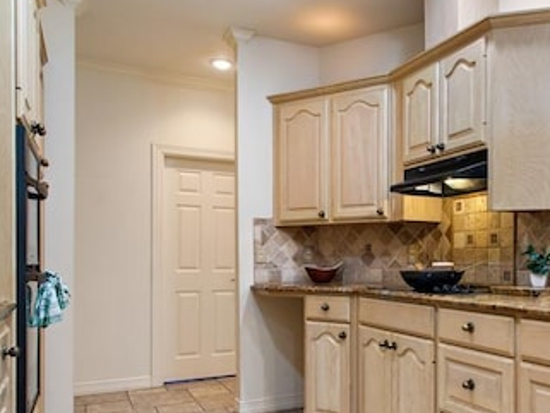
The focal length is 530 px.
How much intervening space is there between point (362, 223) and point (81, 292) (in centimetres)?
237

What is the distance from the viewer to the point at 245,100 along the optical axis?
3.92m

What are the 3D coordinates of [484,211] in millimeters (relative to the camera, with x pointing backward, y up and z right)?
(-2911, -24, 1212)

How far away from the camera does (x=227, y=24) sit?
3.92 meters

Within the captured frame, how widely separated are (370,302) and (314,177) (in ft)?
3.73

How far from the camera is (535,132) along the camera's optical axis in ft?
7.59

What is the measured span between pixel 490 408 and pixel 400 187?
153 cm

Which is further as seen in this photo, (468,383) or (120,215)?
(120,215)

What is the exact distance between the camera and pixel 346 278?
12.5 ft

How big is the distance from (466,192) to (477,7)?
39.4 inches

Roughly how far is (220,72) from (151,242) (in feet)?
5.07

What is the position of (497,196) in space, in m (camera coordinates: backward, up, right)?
(-2.36, 0.05, 1.05)

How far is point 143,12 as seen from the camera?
3.83 meters

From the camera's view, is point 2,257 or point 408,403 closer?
point 2,257

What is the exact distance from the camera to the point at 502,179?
235 centimetres

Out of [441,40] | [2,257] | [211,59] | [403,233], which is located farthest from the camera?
[211,59]

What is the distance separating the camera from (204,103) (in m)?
4.93

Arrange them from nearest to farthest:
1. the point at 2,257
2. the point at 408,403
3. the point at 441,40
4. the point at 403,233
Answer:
the point at 2,257
the point at 408,403
the point at 441,40
the point at 403,233

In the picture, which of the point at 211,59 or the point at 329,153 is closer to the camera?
the point at 329,153

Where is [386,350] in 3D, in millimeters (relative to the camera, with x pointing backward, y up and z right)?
(-2575, -733, 567)

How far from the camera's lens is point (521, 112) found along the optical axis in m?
2.35

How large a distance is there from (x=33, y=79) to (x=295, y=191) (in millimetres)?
1690

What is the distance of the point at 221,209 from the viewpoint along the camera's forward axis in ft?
16.3
